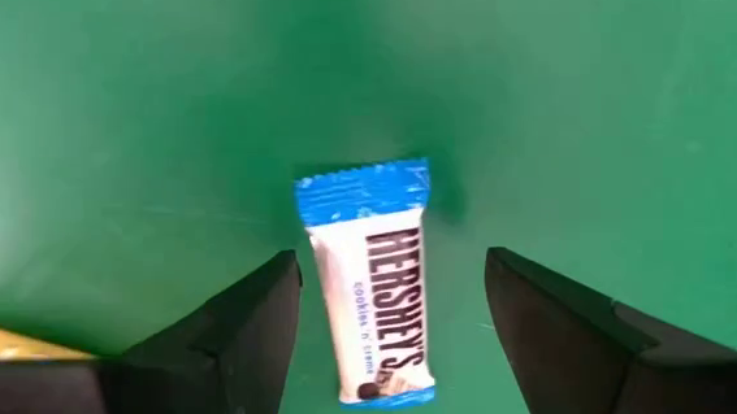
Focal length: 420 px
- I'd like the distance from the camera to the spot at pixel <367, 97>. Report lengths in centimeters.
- 9.8cm
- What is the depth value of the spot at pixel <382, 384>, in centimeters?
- 13.7cm
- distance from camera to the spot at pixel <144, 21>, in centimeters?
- 8.3cm
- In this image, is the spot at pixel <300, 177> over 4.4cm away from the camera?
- yes
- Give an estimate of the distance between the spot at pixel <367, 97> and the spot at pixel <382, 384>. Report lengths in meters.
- 0.091m
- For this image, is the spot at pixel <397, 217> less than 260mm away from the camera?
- yes
